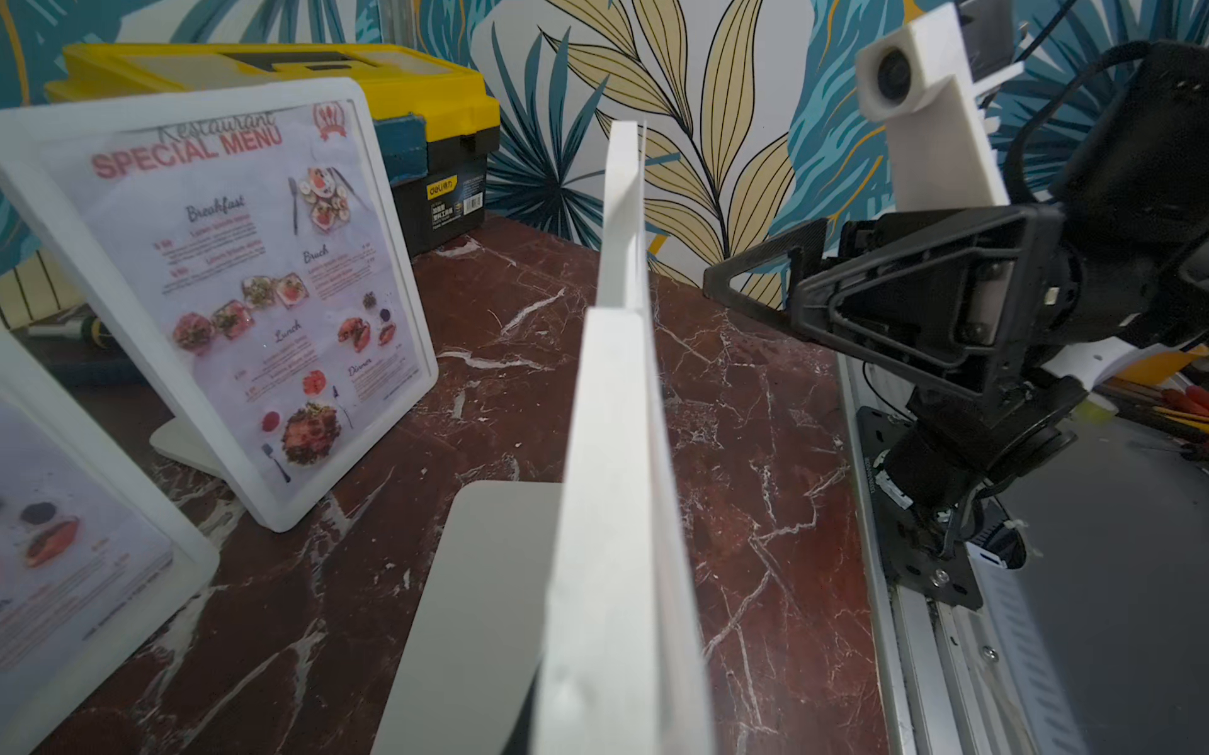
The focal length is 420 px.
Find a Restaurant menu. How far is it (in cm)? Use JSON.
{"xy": [228, 211], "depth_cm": 21.1}
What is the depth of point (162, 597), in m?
0.23
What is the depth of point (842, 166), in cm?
54.4
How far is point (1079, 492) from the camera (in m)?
0.45
